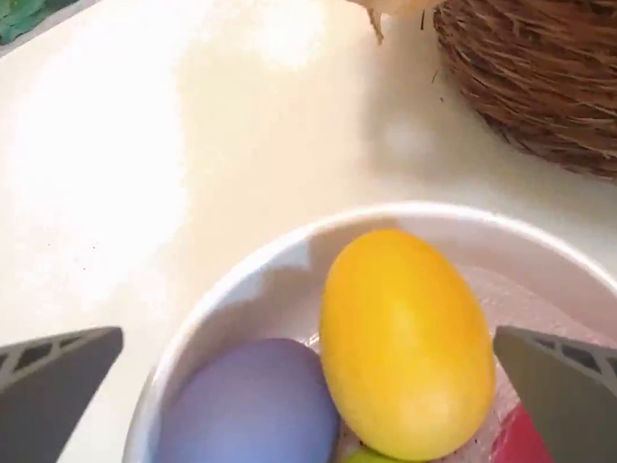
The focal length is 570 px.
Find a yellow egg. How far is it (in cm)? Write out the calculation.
Position in the image: (408, 358)
Endpoints: (376, 230), (433, 459)
Apparent size = √((433 - 376)² + (459 - 230)²) = 236 px
True size ≈ 5.4 cm
Distance = focal length × true size / apparent size = 570 × 5.4 / 236 = 13.0 cm
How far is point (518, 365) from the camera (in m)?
0.101
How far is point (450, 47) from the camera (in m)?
0.240
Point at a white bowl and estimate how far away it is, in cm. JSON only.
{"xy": [272, 293], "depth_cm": 16.1}
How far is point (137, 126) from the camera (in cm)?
26.5
